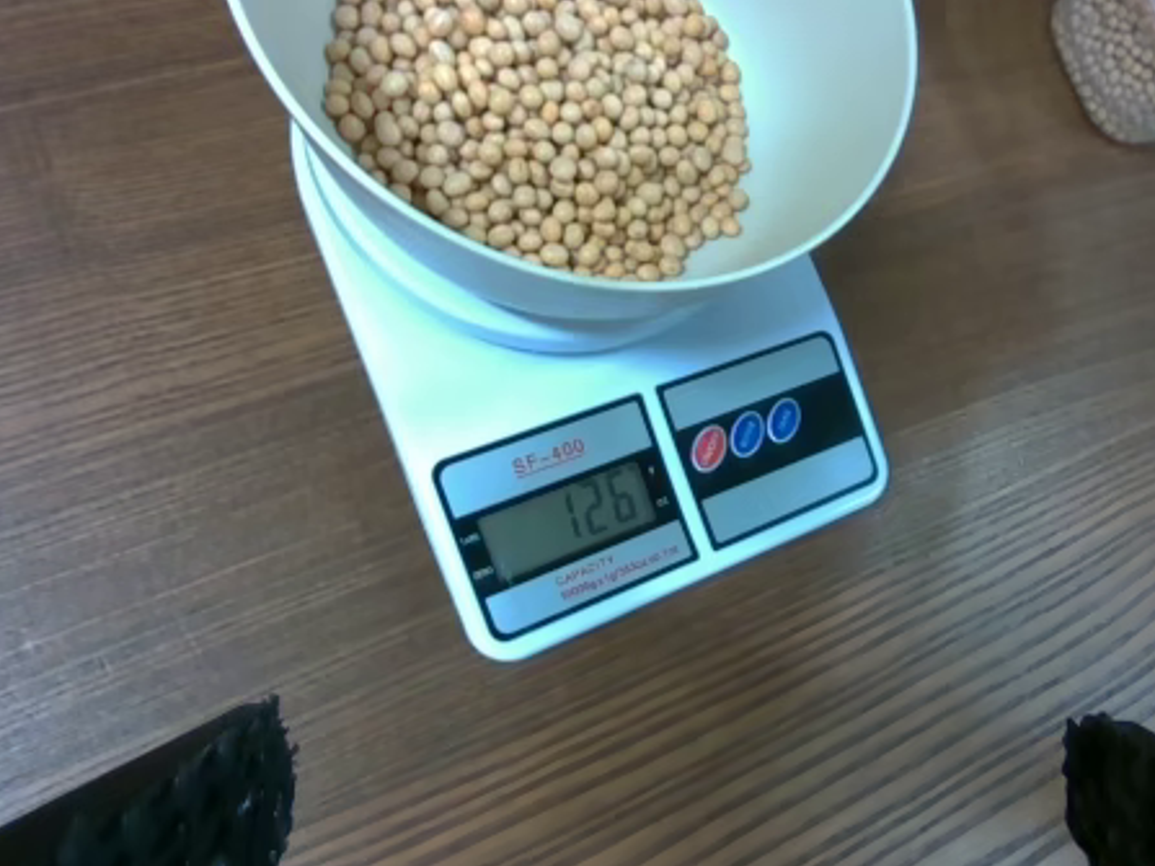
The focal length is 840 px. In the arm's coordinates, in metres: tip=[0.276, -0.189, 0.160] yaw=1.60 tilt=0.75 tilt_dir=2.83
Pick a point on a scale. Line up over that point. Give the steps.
Scale: at (631, 448)
Where the gripper would land: (531, 697)
Error right in the picture ≈ 0.025 m
Error up in the picture ≈ 0.075 m
Picture right, in the arm's axes = (cos(yaw), sin(yaw)) = (cos(1.60), sin(1.60)) = (-0.029, 1.000)
Picture up, in the arm's axes = (-sin(yaw), cos(yaw)) = (-1.000, -0.029)
Move = error right · picture right + error up · picture up = 0.025 · (-0.029, 1.000) + 0.075 · (-1.000, -0.029) = (-0.076, 0.023) m
Target = tip + move = (0.276, -0.189) + (-0.076, 0.023) = (0.200, -0.166) m
Length of the move = √((-0.076)² + 0.023²) = 0.079 m
Lined up before moving (within 0.02 m)? 0.079 ≥ 0.02, so no
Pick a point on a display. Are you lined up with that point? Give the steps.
Display: at (569, 520)
Where the gripper would land: (531, 697)
Error right in the picture ≈ 0.008 m
Error up in the picture ≈ 0.052 m
Picture right, in the arm's axes = (cos(yaw), sin(yaw)) = (cos(1.60), sin(1.60)) = (-0.029, 1.000)
Picture up, in the arm's axes = (-sin(yaw), cos(yaw)) = (-1.000, -0.029)
Move = error right · picture right + error up · picture up = 0.008 · (-0.029, 1.000) + 0.052 · (-1.000, -0.029) = (-0.052, 0.006) m
Target = tip + move = (0.276, -0.189) + (-0.052, 0.006) = (0.224, -0.183) m
Length of the move = √((-0.052)² + 0.006²) = 0.052 m
Lined up (within 0.02 m)? 0.052 ≥ 0.02, so no
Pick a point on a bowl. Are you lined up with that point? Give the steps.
Bowl: at (820, 52)
Where the gripper would land: (531, 697)
Error right in the picture ≈ 0.068 m
Error up in the picture ≈ 0.188 m
Picture right, in the arm's axes = (cos(yaw), sin(yaw)) = (cos(1.60), sin(1.60)) = (-0.029, 1.000)
Picture up, in the arm's axes = (-sin(yaw), cos(yaw)) = (-1.000, -0.029)
Move = error right · picture right + error up · picture up = 0.068 · (-0.029, 1.000) + 0.188 · (-1.000, -0.029) = (-0.190, 0.063) m
Target = tip + move = (0.276, -0.189) + (-0.190, 0.063) = (0.086, -0.126) m
Length of the move = √((-0.190)² + 0.063²) = 0.200 m
Lined up (within 0.02 m)? 0.200 ≥ 0.02, so no
